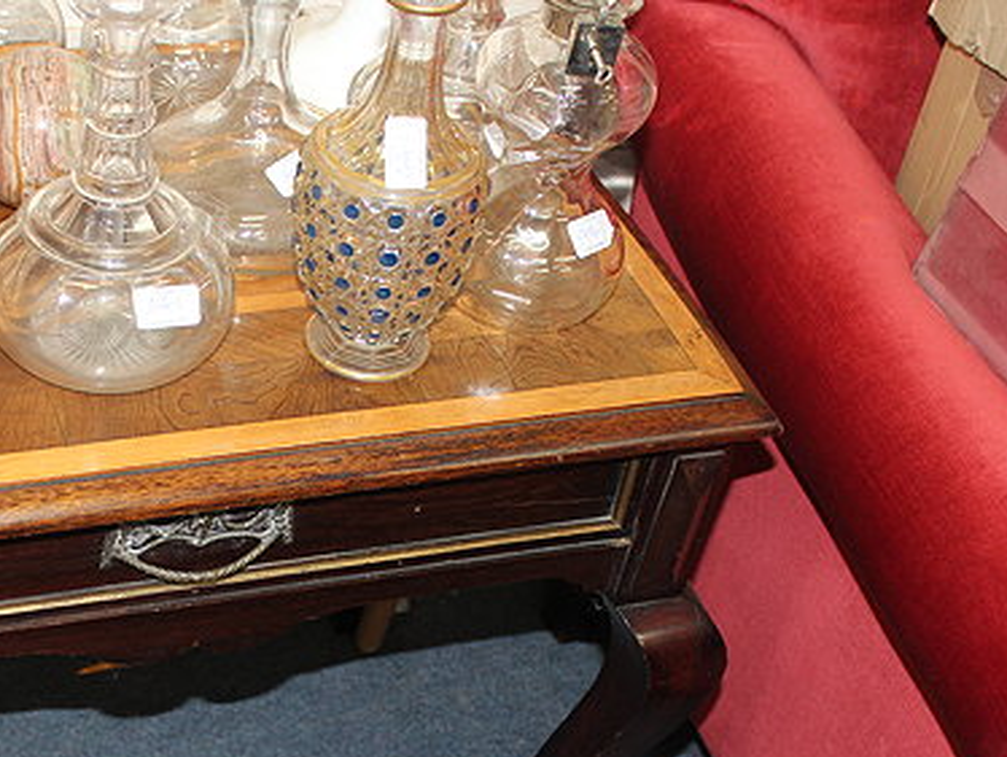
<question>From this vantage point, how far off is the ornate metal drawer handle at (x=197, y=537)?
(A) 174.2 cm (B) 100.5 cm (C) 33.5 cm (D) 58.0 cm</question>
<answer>A</answer>
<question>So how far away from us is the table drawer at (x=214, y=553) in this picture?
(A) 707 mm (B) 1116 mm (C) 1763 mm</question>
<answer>C</answer>
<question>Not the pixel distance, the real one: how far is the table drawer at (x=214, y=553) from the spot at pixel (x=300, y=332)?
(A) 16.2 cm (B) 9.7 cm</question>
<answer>A</answer>
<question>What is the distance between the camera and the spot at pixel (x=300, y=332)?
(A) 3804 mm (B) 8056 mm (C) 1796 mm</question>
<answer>C</answer>
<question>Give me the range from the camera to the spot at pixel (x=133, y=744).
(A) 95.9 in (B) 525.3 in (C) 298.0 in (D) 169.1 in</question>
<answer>A</answer>
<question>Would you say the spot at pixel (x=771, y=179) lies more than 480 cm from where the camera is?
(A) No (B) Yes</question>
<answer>A</answer>
